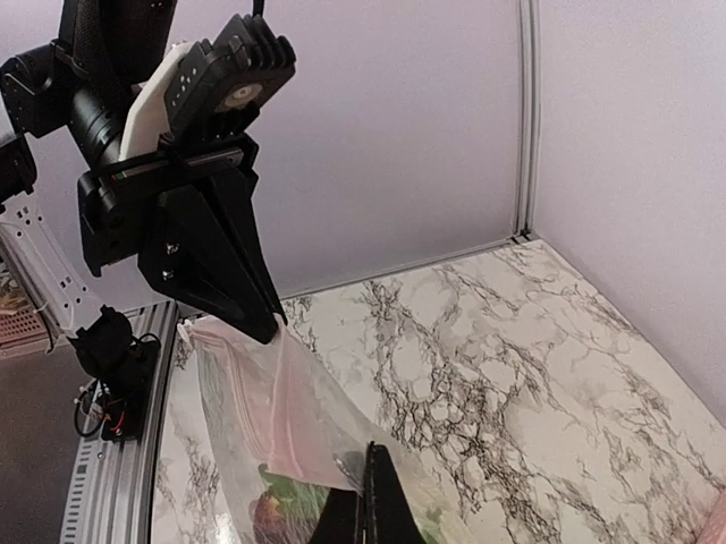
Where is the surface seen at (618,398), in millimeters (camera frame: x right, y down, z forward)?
(337, 165, 401)

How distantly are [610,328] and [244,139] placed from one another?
0.559 m

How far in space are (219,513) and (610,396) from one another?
49.2cm

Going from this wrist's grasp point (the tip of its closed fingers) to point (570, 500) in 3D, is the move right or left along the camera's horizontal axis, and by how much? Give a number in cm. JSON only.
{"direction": "right", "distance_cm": 22.5}

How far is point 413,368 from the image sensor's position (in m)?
0.508

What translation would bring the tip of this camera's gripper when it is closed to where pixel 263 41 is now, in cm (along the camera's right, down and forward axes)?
(-3.1, -12.7, 1.9)

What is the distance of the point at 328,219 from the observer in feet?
2.265

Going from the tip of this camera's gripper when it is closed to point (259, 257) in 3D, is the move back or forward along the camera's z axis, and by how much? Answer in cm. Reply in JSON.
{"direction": "forward", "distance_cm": 8.2}

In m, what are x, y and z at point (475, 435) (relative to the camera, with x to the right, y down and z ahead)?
(0.141, 0.192, 0.408)

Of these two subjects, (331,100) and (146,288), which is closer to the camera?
(331,100)

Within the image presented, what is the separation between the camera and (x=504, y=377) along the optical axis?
46.9cm

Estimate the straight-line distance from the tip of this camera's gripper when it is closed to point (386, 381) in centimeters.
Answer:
41.6

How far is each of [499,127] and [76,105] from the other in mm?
678

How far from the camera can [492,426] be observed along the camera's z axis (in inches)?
16.30

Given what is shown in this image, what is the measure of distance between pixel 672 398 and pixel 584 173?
1.241 feet

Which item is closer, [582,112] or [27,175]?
[27,175]

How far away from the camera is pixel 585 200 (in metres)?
0.575

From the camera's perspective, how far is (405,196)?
27.58 inches

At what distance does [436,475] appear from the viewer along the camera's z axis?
1.233 feet

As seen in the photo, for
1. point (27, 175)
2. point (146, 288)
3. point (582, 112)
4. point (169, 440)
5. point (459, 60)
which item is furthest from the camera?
point (146, 288)

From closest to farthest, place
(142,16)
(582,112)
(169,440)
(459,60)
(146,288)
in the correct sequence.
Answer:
(142,16) < (169,440) < (582,112) < (459,60) < (146,288)

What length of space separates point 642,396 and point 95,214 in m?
0.578

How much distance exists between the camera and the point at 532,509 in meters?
0.320

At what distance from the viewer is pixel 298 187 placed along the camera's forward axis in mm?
647

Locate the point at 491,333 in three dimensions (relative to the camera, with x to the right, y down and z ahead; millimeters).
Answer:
(200, 94, 537)

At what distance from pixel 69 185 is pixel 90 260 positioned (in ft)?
1.849
